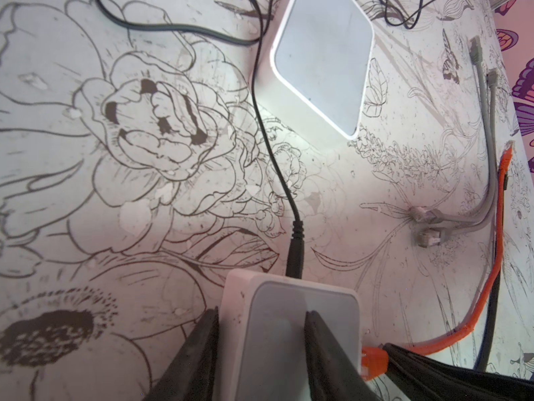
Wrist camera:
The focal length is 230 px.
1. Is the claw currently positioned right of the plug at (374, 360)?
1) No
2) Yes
1
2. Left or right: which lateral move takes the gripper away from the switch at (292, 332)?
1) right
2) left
2
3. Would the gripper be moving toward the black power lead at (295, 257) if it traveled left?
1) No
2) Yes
1
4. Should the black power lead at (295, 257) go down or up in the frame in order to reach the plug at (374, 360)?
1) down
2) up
1
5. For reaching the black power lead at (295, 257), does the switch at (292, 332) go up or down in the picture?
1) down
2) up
2
